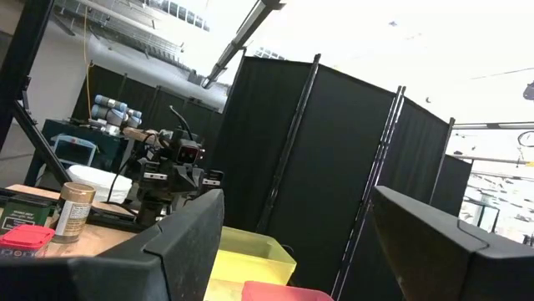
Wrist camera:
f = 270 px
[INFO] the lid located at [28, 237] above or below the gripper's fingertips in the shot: Below.
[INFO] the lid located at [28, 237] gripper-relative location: Left 0.345 m / down 0.187 m / forward 0.212 m.
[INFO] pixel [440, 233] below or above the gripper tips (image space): Below.
